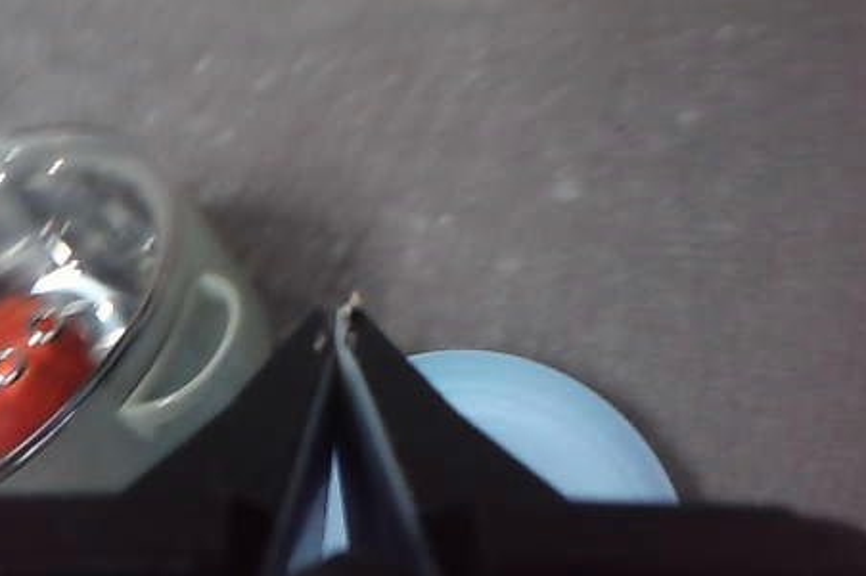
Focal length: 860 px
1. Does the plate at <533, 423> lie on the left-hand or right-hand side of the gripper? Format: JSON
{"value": "right"}
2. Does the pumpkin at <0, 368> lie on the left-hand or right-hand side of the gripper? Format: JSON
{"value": "left"}
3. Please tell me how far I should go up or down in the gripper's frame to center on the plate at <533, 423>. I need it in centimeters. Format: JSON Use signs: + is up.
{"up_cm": -18.9}
